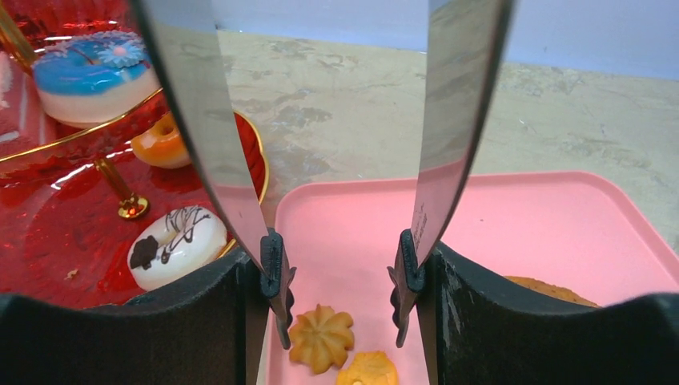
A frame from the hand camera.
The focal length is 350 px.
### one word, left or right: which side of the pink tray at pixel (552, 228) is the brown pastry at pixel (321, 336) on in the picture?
left

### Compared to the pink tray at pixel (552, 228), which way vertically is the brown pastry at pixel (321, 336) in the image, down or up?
down

